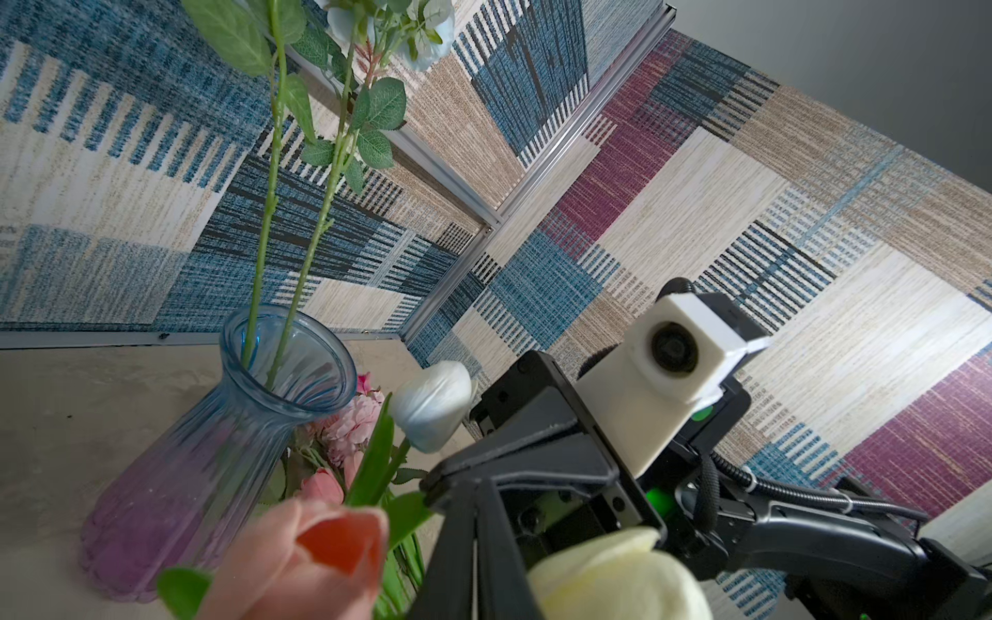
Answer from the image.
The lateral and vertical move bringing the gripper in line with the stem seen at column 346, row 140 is 11.1 centimetres to the left and 6.9 centimetres up.
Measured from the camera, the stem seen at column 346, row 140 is 28.9 centimetres away.
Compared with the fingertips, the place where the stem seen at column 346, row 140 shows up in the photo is higher.
